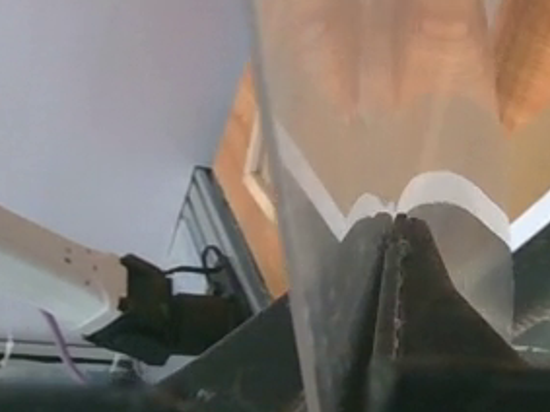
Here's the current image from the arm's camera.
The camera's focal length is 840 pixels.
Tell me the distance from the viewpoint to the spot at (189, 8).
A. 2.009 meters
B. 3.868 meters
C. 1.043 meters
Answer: C
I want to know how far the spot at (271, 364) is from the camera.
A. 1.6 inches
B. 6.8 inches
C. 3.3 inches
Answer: C
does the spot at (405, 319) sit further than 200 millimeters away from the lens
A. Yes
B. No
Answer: B
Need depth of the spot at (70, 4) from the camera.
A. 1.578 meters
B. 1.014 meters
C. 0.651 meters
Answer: B
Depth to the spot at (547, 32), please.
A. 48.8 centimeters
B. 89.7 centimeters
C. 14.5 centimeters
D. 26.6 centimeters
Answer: A
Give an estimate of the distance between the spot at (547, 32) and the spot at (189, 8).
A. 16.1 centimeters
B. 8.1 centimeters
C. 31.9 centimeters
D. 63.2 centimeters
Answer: D
